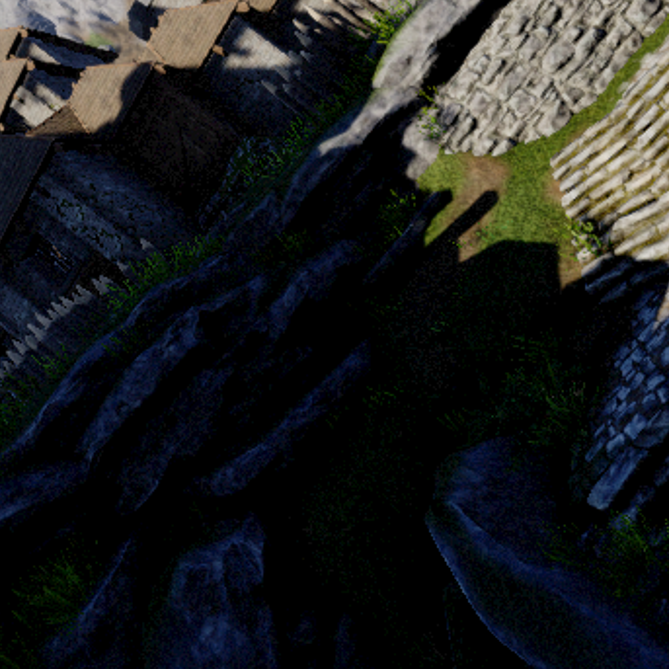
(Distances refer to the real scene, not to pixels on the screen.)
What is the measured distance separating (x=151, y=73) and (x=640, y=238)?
16.1 meters

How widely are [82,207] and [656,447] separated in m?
16.7

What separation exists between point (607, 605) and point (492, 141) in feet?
31.1

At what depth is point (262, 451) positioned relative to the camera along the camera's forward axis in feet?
34.2

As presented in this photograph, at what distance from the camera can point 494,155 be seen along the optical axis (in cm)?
1301

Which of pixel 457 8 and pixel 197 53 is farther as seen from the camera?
pixel 197 53

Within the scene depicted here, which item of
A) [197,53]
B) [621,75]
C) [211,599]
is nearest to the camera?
[211,599]

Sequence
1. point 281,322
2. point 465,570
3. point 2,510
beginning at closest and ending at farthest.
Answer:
point 465,570, point 2,510, point 281,322

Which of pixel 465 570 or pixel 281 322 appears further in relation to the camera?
pixel 281 322

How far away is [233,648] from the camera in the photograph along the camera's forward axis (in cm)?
815

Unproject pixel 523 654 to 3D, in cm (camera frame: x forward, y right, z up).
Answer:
(630, 183, -306)

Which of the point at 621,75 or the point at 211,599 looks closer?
the point at 211,599

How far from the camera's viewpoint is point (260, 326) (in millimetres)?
11307

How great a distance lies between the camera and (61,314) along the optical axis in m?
14.5

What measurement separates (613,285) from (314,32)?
1038cm

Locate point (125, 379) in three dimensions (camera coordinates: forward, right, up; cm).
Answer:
(1011, -335, -68)

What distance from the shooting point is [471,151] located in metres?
13.2

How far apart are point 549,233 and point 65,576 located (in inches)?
385

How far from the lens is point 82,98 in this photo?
2194 centimetres

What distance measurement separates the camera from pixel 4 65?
80.7ft

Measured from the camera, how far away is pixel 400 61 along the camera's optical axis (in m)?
13.1

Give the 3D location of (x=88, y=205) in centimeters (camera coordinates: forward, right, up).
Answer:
(1835, -732, 390)

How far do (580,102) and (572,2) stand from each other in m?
2.03
